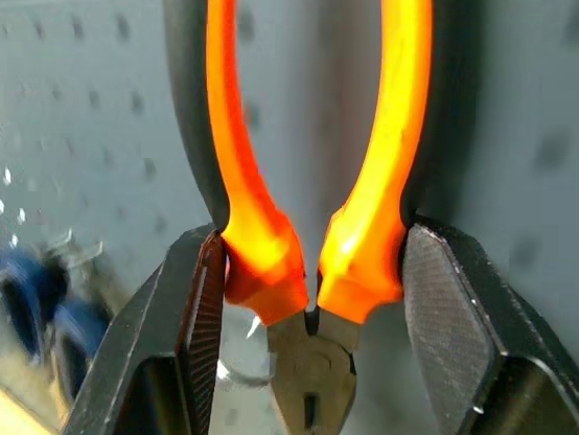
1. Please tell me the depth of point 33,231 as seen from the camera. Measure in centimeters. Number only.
20.9
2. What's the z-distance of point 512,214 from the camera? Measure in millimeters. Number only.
90
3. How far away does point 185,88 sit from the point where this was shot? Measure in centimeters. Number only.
6.6
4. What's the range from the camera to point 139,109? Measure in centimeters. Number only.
12.7
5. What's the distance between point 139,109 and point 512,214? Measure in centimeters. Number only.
10.7
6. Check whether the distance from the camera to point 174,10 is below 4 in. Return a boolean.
true
